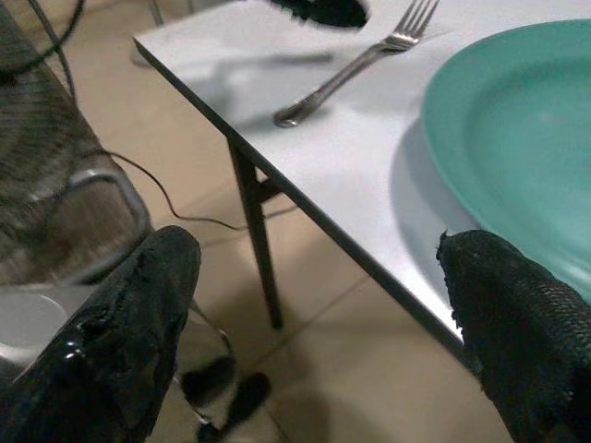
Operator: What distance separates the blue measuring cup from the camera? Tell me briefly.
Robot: I can't see the blue measuring cup here.
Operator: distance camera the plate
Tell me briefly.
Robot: Looks like 20.1 centimeters.
